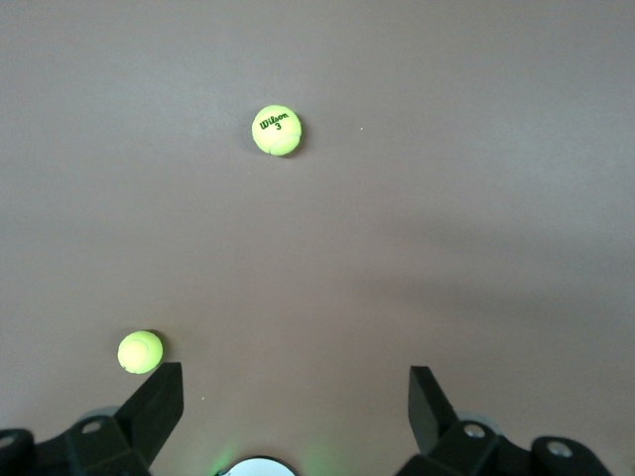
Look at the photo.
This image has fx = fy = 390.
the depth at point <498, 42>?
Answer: 53.9 cm
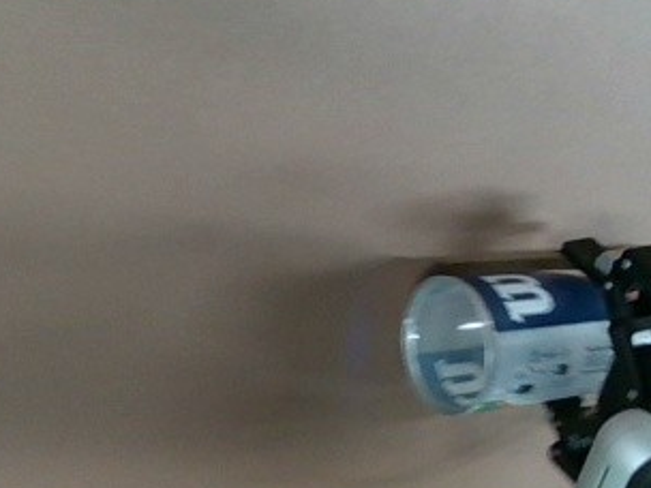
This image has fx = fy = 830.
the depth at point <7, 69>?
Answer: 31.8 cm
